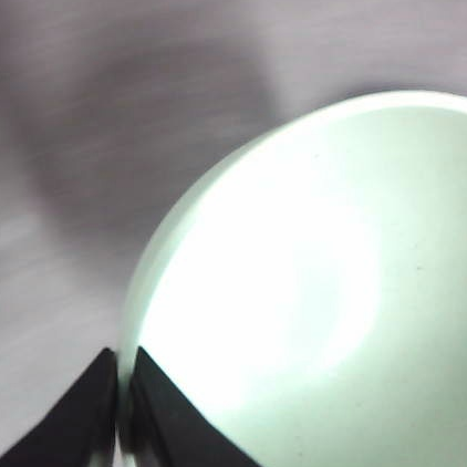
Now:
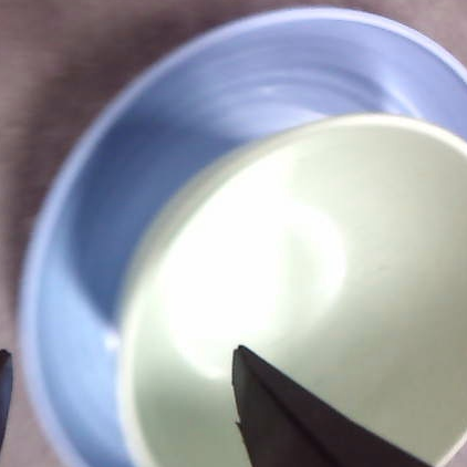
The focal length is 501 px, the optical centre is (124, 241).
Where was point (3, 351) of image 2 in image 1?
on the gripper
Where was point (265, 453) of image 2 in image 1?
on the gripper
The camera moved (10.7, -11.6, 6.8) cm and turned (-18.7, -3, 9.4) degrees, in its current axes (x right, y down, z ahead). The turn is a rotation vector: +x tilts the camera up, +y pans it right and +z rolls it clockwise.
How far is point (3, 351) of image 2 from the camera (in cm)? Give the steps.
In image 1: it moves with the camera, so can't triangulate
Depth ≈ 12.2 cm
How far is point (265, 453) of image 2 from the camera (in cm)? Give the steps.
In image 1: it moves with the camera, so can't triangulate
Depth ≈ 10.0 cm
